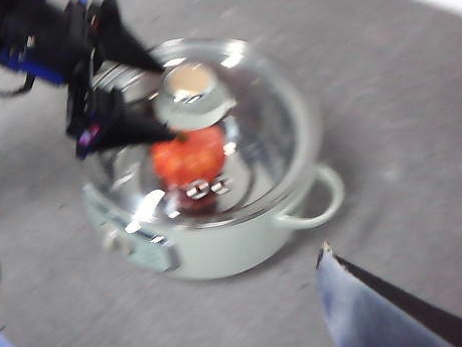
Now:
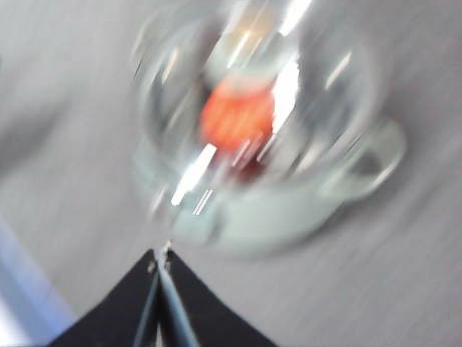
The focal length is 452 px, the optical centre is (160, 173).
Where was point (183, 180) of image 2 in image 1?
[135, 217]
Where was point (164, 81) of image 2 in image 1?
hidden
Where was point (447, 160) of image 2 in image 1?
[387, 188]
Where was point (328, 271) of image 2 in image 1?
[281, 303]
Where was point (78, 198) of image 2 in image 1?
[24, 237]
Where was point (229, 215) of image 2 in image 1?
[183, 254]
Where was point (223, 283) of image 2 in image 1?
[179, 322]
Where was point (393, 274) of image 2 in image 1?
hidden
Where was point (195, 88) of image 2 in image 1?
hidden
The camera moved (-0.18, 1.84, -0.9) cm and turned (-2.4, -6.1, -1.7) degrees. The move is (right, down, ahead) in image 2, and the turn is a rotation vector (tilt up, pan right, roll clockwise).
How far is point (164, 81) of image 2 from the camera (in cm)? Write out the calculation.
In image 1: hidden, so can't triangulate
Depth ≈ 51.4 cm
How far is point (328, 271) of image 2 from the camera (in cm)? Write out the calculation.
In image 1: (281, 303)
Lens distortion: small
With the camera's turn undone = (281, 303) rotated by (2.4, 6.1, 1.7) degrees = (329, 291)
Parallax in y = 291 - 271 = 20 px
Pixels from centre = 291 - 173 = 118 px
Depth = (focal length · move down - pixels from centre · move ahead) / parallax = (452 · 1.84 - 118 · (-0.9)) / 20 = (831.68 - (-106.2)) / 20 = 937.88 / 20 = 46.9 cm
